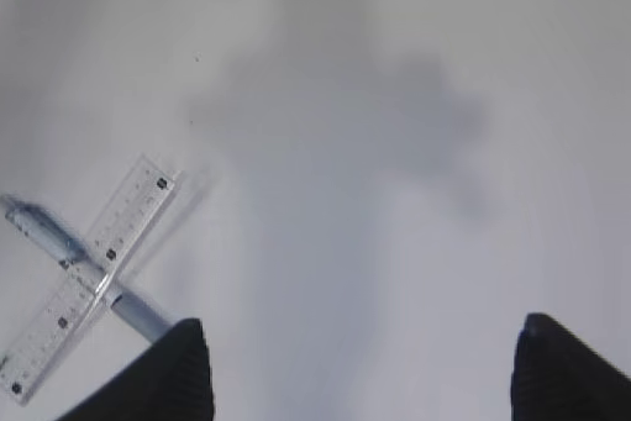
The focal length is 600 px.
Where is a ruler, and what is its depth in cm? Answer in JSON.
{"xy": [145, 191], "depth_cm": 33.5}
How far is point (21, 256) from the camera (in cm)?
36.0
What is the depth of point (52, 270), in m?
0.357
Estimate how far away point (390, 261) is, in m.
0.338
